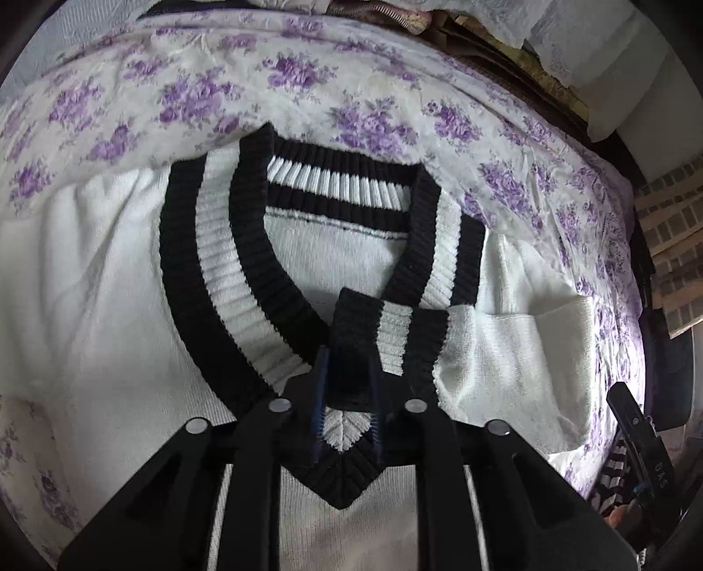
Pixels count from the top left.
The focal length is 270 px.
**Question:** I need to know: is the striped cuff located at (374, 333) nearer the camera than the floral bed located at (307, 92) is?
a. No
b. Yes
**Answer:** b

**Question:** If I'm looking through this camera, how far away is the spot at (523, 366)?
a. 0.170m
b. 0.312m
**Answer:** a

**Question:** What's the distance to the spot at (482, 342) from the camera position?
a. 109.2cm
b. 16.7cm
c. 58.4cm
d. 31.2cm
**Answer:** b

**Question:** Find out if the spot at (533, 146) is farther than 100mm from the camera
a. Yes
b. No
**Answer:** a

